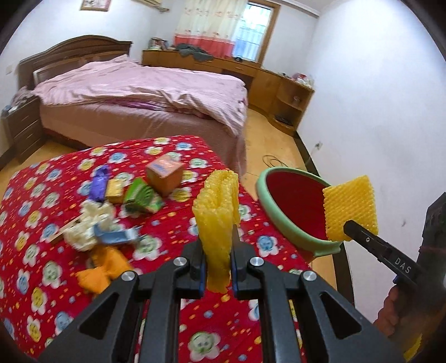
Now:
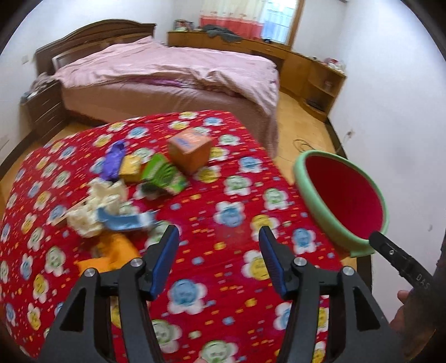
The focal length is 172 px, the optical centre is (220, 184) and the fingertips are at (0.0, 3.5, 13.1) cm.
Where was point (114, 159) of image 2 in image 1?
[100, 182]
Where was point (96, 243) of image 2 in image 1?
[90, 256]
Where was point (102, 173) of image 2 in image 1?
[90, 195]
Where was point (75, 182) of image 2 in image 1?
[64, 203]
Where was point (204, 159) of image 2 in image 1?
[177, 181]
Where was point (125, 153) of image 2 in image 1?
[108, 177]
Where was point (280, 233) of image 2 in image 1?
[245, 240]
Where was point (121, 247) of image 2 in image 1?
[114, 257]
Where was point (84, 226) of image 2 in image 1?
[80, 241]
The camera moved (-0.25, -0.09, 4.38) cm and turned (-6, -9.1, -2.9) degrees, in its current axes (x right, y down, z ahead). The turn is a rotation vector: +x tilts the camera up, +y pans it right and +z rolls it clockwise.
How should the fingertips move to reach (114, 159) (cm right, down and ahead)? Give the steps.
In image 1: (100, 182)
Lens distortion: too large to triangulate
Estimated depth ~ 21.7 cm
Right of the camera ~ -15.8 cm
Down from the camera ~ -3.7 cm
Offset = (right, down, depth) - fingertips = (-15.8, -3.7, 21.7) - (0.0, 3.5, 13.1) = (-15.8, -7.2, 8.6) cm
Would the fingertips close on that exact spot? no
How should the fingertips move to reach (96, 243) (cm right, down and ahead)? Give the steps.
In image 1: (90, 256)
Lens distortion: too large to triangulate
Estimated depth ~ 14.2 cm
Right of the camera ~ -13.5 cm
Down from the camera ~ 6.4 cm
Offset = (right, down, depth) - fingertips = (-13.5, 6.4, 14.2) - (0.0, 3.5, 13.1) = (-13.5, 2.9, 1.1) cm
Would the fingertips close on that exact spot? no
